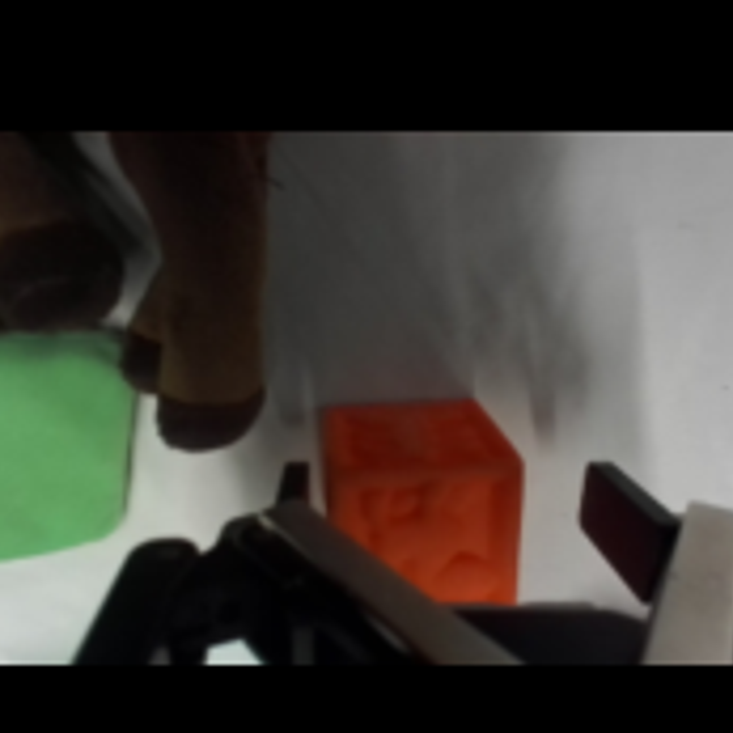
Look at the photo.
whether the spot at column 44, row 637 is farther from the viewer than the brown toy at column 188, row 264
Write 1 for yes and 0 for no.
1
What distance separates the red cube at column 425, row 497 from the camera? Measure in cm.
The camera sees the red cube at column 425, row 497 at a depth of 13.7 cm.
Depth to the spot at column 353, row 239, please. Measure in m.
Seen from the camera, the spot at column 353, row 239 lies at a depth of 0.167 m.
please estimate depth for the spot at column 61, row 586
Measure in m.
Along the camera's viewing axis, the spot at column 61, row 586 is 0.191 m out.
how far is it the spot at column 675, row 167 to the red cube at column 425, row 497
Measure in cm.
Straight-line distance, the spot at column 675, row 167 to the red cube at column 425, row 497: 12.9 cm.
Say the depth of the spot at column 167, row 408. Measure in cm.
From where the picture was taken, the spot at column 167, row 408 is about 12.9 cm away.
